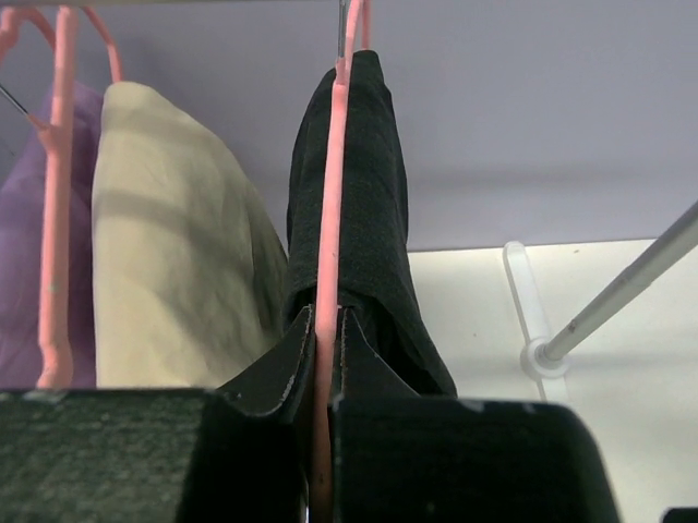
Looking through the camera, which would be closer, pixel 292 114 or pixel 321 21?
pixel 321 21

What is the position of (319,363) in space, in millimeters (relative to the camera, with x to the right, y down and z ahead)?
(-6, 22, 97)

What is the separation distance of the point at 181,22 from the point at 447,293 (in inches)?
18.81

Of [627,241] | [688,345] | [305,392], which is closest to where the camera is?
[305,392]

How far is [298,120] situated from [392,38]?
0.414 feet

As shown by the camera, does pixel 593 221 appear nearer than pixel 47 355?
No

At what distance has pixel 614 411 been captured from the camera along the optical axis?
55.6 cm

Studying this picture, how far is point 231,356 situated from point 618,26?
0.438m

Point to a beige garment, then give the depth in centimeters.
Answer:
(175, 240), 27.0 centimeters

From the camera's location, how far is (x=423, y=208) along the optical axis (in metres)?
0.595

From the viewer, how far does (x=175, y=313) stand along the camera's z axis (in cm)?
24.0

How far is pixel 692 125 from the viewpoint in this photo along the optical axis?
49.8 centimetres

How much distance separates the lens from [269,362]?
0.307 feet

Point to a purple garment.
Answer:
(16,240)

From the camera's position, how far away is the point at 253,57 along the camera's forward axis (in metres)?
0.386

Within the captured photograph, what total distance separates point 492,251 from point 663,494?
0.375 m

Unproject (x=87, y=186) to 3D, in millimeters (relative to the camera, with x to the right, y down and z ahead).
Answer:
(-163, -49, 266)

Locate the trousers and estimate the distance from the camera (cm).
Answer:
(376, 196), 17.5 cm

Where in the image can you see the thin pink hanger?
(331, 218)

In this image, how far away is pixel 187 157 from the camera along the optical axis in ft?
1.029

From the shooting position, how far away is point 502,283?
0.652 metres
